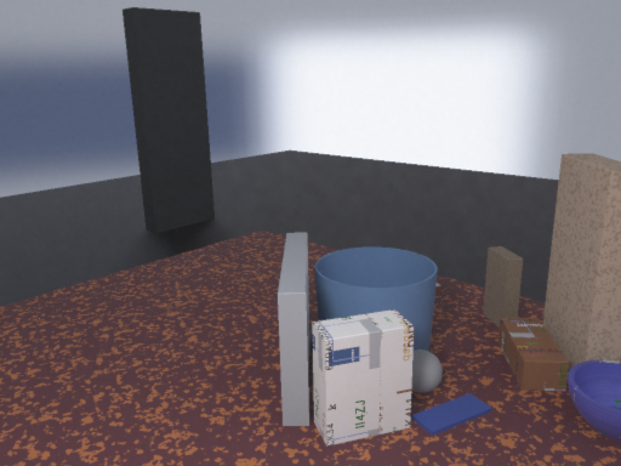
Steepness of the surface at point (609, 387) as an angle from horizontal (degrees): 59
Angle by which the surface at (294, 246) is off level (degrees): 0
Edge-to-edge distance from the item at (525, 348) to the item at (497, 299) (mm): 31
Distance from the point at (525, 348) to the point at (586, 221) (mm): 134
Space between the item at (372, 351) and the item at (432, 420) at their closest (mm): 8
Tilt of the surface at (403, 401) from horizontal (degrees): 90
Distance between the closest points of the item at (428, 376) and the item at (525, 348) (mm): 76
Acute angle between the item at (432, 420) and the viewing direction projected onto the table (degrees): 62
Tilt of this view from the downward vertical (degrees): 74
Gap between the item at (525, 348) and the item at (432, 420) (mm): 49
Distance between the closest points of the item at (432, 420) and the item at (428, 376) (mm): 17
